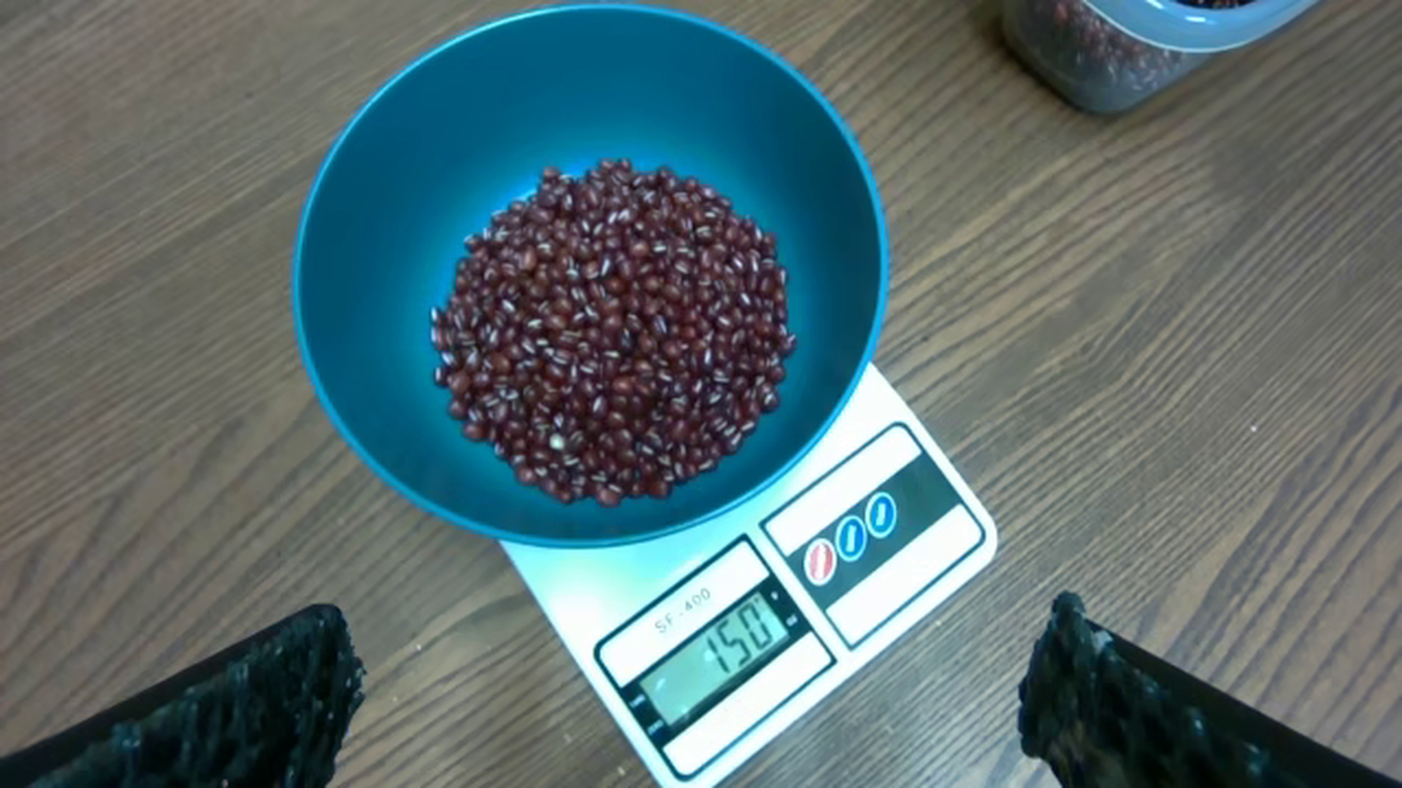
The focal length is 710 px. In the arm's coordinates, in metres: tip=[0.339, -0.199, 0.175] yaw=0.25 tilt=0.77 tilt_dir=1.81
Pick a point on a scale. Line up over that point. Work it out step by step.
Scale: pixel (717, 620)
Where the gripper would land: (697, 635)
Error right in the image ≈ 0.007 m
Error up in the image ≈ 0.004 m
Image right, in the arm's axes = (cos(yaw), sin(yaw)) = (cos(0.25), sin(0.25)) = (0.969, 0.247)
Image up, in the arm's axes = (-sin(yaw), cos(yaw)) = (-0.247, 0.969)
Move = error right * image right + error up * image up = 0.007 * (0.969, 0.247) + 0.004 * (-0.247, 0.969) = (0.006, 0.006) m
New position = tip + move = (0.339, -0.199) + (0.006, 0.006) = (0.345, -0.193) m
Length of the move = sqrt(0.006^2 + 0.006^2) = 0.008 m
Lined up to begin with (within 0.02 m)? 0.008 < 0.02, so yes
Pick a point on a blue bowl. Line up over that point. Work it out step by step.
Blue bowl: pixel (572, 86)
Where the gripper would land: (697, 635)
Error right in the image ≈ -0.045 m
Error up in the image ≈ 0.180 m
Image right, in the arm's axes = (cos(yaw), sin(yaw)) = (cos(0.25), sin(0.25)) = (0.969, 0.247)
Image up, in the arm's axes = (-sin(yaw), cos(yaw)) = (-0.247, 0.969)
Move = error right * image right + error up * image up = -0.045 * (0.969, 0.247) + 0.180 * (-0.247, 0.969) = (-0.088, 0.163) m
New position = tip + move = (0.339, -0.199) + (-0.088, 0.163) = (0.251, -0.036) m
Length of the move = sqrt((-0.088)^2 + 0.163^2) = 0.185 m
Lined up to begin with (within 0.02 m)? 0.185 >= 0.02, so no
